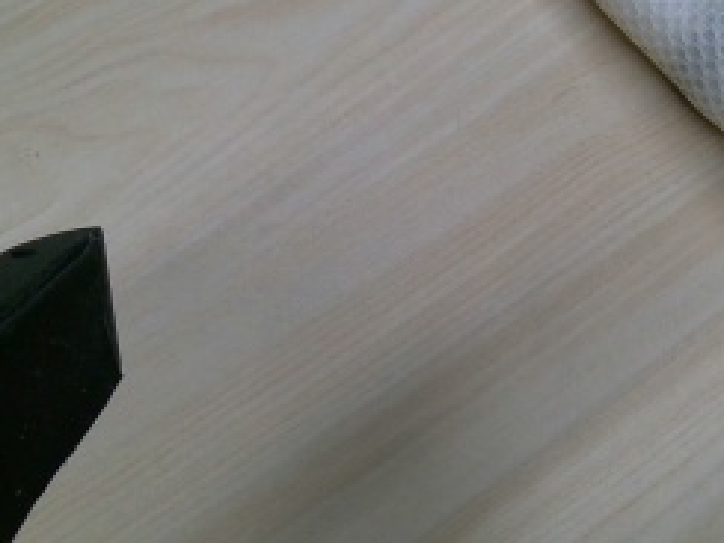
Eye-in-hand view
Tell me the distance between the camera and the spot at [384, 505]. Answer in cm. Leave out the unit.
15.7
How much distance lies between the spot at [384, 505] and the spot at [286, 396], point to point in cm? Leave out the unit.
3.6
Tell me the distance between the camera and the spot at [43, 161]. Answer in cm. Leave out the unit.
18.2
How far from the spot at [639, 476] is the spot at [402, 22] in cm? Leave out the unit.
14.1
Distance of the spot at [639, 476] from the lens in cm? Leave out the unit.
15.8
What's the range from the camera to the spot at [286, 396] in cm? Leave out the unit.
16.5
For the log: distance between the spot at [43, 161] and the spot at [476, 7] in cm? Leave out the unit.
13.4
